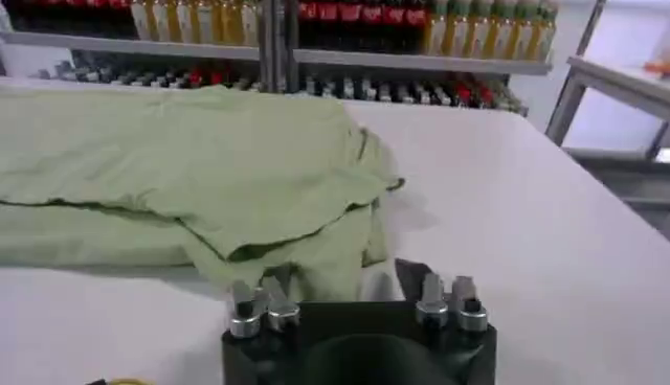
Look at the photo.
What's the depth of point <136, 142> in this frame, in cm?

38.5 centimetres

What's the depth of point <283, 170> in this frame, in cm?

34.5 centimetres

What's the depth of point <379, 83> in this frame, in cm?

140.3 centimetres

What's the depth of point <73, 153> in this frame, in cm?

35.8 centimetres

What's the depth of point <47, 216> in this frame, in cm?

26.8 centimetres

